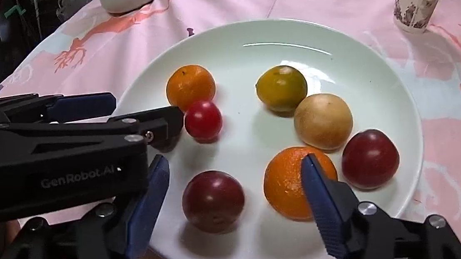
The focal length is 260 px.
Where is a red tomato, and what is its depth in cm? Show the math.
Position in the image: (203, 116)
Opposite edges: (203, 100), (203, 142)
Size in the image = 142 - 100 = 42 px
Real size ≈ 3.3 cm
Distance from the camera = focal length · real size / size in the image = 260 · 3.3 / 42 = 20.4 cm
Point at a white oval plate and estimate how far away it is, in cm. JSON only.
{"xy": [271, 249], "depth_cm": 14.0}
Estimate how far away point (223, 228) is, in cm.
14.2
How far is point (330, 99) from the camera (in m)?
0.182
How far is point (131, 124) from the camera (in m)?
0.094
